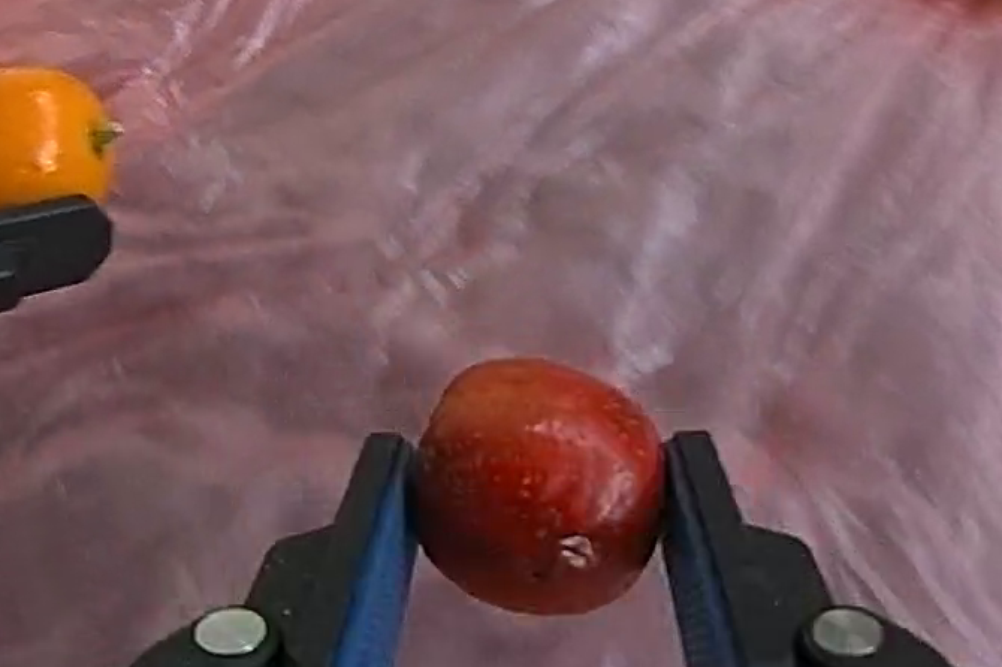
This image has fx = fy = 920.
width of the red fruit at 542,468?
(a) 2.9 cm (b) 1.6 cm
(a)
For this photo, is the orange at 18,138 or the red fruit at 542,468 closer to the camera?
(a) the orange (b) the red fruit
(b)
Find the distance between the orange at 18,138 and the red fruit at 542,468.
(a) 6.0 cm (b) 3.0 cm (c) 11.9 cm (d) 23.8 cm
(c)
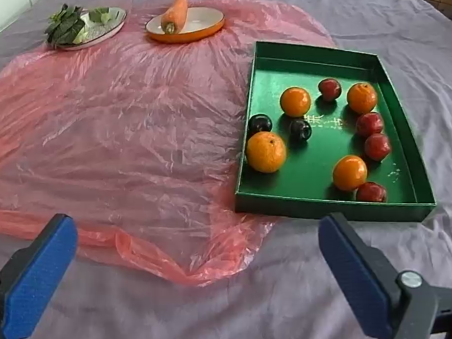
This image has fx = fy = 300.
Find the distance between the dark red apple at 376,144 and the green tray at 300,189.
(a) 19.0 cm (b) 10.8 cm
(b)
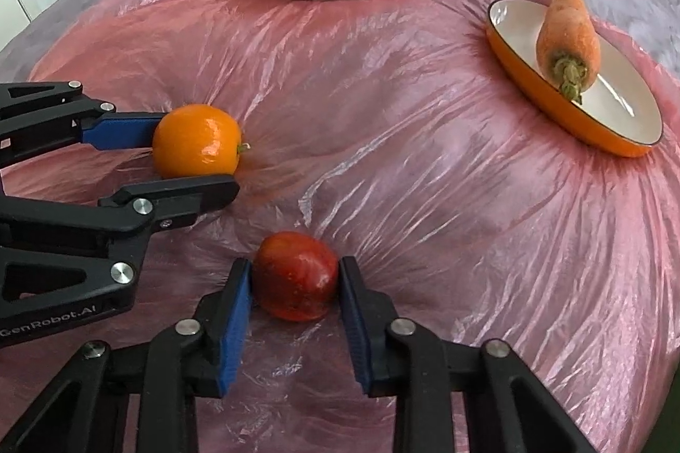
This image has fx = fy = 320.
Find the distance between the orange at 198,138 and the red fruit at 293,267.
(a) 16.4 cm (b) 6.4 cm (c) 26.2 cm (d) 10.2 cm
(b)
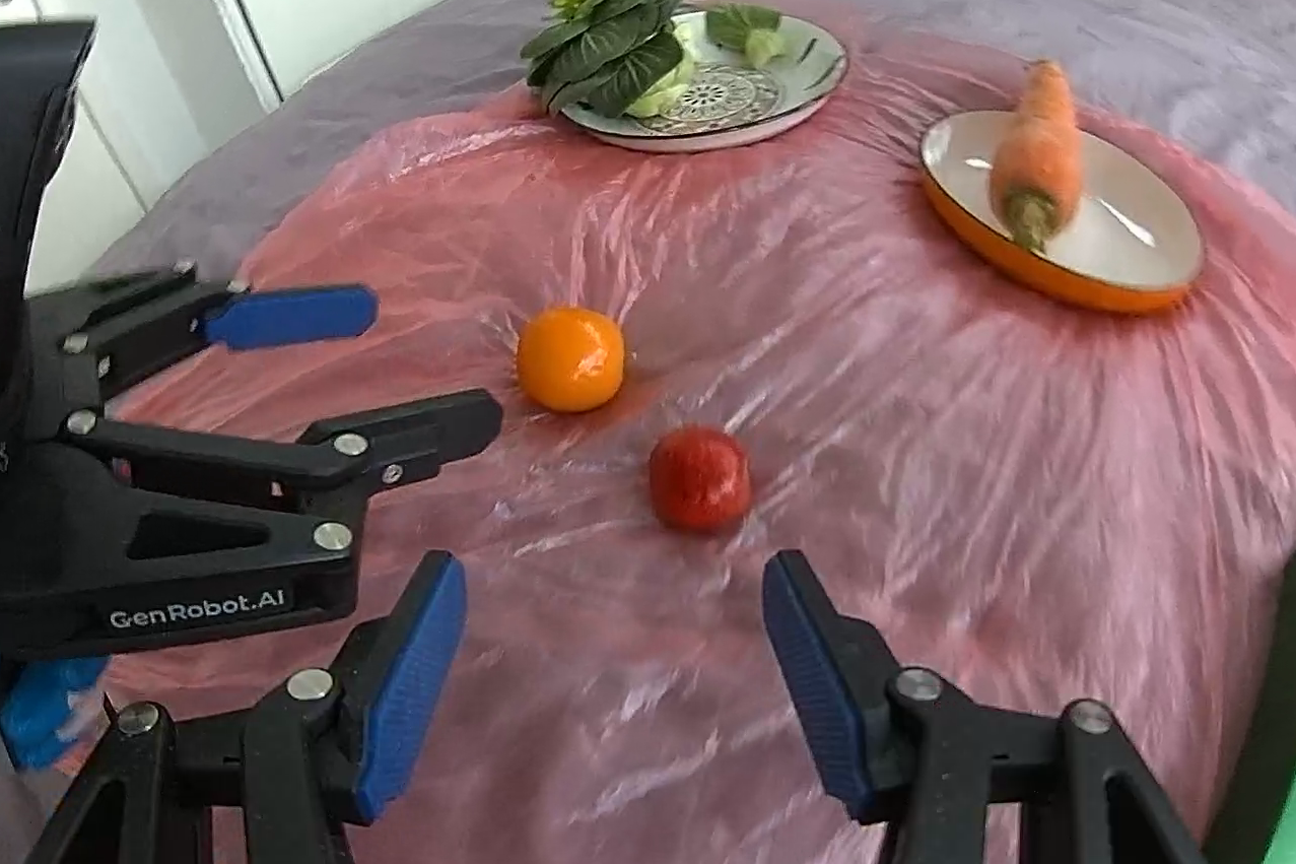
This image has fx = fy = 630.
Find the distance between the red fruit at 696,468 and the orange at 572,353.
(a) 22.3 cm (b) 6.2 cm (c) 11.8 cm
(b)
